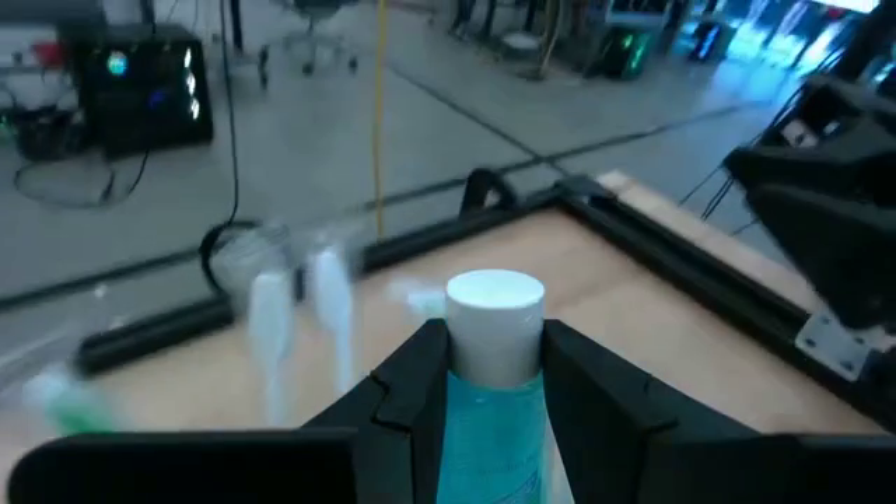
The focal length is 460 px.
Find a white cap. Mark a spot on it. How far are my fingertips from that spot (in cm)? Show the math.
Where the fingertips would meet: at (493, 336), depth ≈ 11.0 cm
White cap: at (496, 296), depth ≈ 10.1 cm
Ahead = object depth − fingertip depth = 10.1 − 11.0 = -0.9 cm
Right of the fingertips ≈ 0.0 cm
Down from the fingertips ≈ -1.0 cm
Straight-line distance = √(ahead² + right² + down²) = √((-0.9)² + 0.0² + (-1.0)²) = 1.3 cm
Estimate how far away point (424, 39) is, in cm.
431.1
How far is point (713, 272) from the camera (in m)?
0.50
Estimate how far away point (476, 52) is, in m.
4.31
